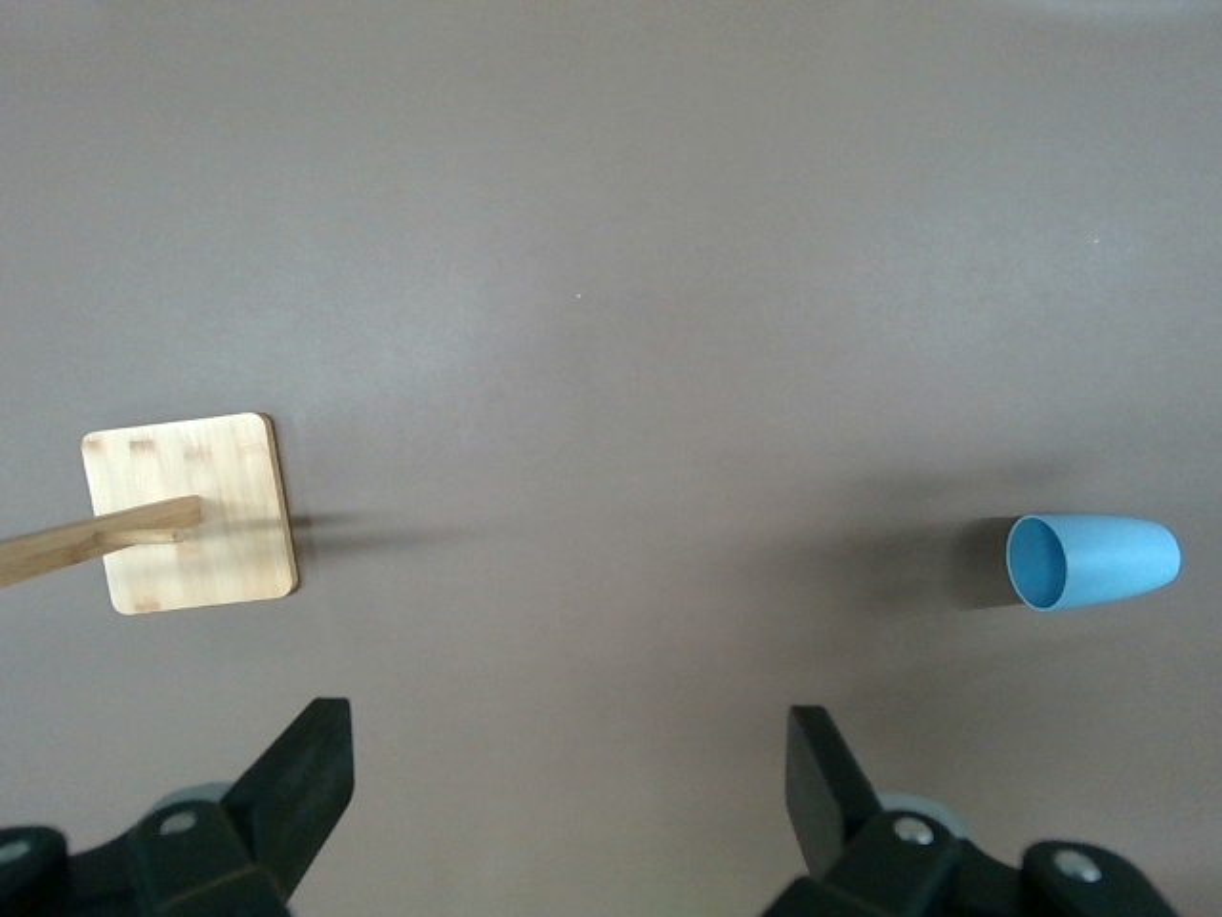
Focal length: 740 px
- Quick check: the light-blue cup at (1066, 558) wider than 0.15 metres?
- No
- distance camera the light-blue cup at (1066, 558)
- About 56.6 centimetres
